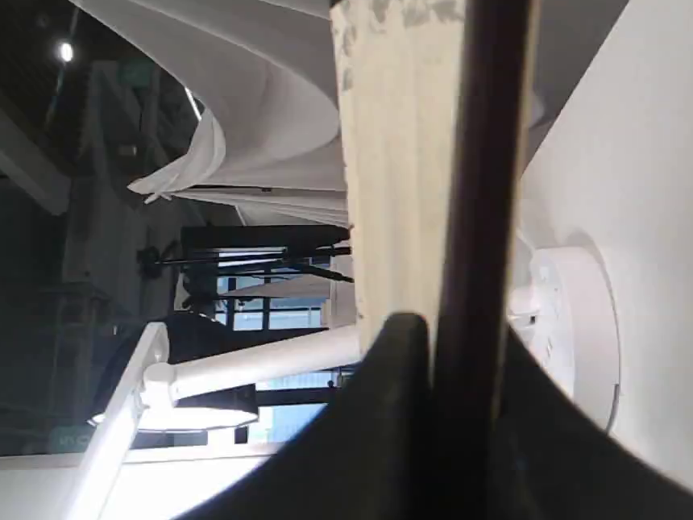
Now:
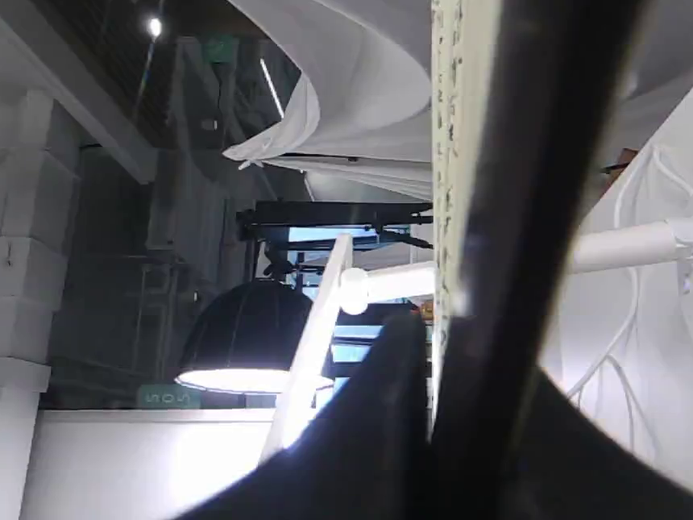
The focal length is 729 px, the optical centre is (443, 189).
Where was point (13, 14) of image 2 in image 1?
out of view
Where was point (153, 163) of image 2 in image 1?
[66, 193]
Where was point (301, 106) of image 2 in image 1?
[207, 139]
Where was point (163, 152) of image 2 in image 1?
[77, 181]
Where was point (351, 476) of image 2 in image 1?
on the gripper
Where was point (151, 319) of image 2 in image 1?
[68, 356]
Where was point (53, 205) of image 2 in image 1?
out of view
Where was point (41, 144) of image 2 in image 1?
out of view
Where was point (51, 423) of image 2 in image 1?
out of view
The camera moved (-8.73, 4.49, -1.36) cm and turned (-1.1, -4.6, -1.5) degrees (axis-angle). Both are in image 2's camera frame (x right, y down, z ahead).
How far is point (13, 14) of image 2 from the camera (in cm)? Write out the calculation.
In image 1: out of view, so can't triangulate
Depth by eye ≈ 343.9 cm
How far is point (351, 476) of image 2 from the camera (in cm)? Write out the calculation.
In image 1: it moves with the camera, so can't triangulate
Depth by eye ≈ 6.9 cm
